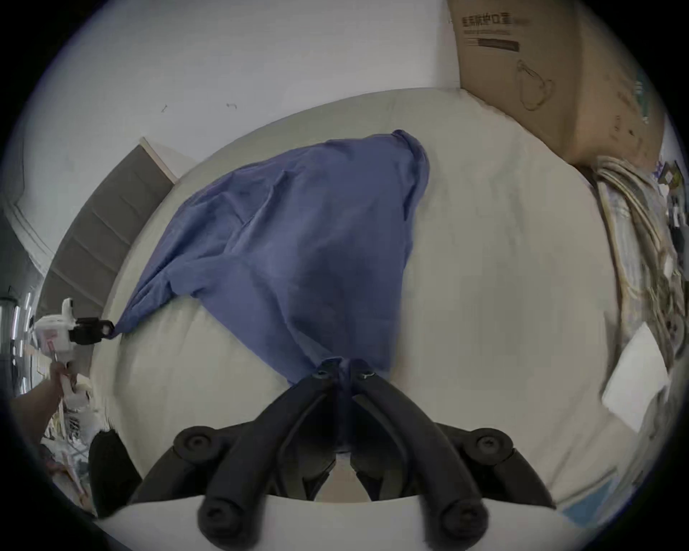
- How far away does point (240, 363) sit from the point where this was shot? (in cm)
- 16.3 cm.
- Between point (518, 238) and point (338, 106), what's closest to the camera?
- Point (518, 238) is nearer.
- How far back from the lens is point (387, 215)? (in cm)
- It's about 18.5 cm away.
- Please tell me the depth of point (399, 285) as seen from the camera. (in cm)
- 16.0 cm, roughly.
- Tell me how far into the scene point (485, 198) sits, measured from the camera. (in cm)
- Roughly 18.0 cm from the viewpoint.
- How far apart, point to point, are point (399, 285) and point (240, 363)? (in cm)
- I'd say 16.0 cm.
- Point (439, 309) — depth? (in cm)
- 14.3 cm from the camera.
